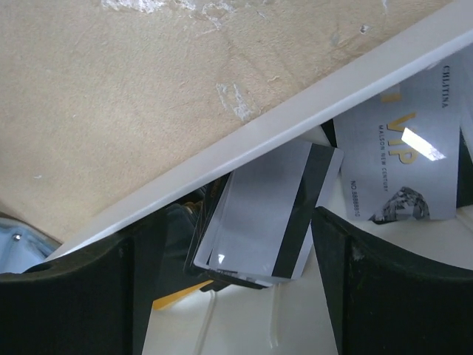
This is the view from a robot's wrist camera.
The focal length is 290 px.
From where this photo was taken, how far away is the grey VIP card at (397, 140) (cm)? 14.3
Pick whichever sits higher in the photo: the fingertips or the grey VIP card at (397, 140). the grey VIP card at (397, 140)
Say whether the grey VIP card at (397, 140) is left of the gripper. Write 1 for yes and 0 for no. 0
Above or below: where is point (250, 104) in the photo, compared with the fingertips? above
